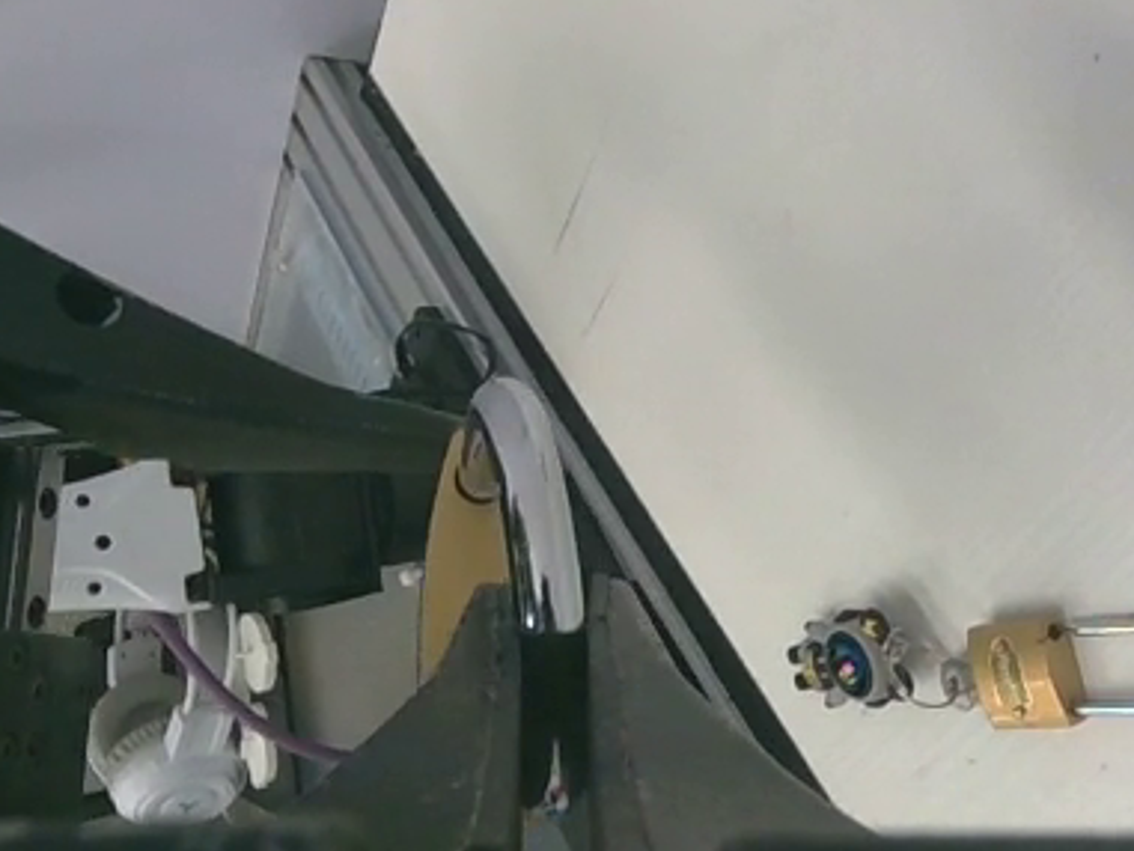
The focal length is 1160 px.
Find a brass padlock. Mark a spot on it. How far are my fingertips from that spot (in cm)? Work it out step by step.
Where the fingertips would meet: pixel (560, 598), depth ≈ 14.9 cm
Brass padlock: pixel (1022, 670), depth ≈ 31.6 cm
Ahead = object depth - fingertip depth = 31.6 - 14.9 = 16.7 cm
Right of the fingertips ≈ 12.5 cm
Down from the fingertips ≈ 4.0 cm
Straight-line distance = √(ahead² + right² + down²) = √(16.7² + 12.5² + 4.0²) = 21.2 cm
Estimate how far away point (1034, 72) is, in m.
0.306
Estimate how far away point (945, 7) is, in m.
0.327
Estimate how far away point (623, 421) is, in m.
0.479
